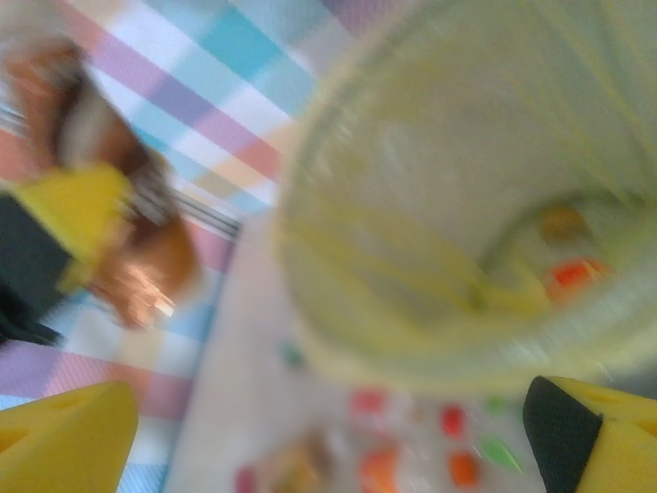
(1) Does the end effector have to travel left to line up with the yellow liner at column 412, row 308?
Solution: no
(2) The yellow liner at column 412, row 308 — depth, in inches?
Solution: 13.9 inches
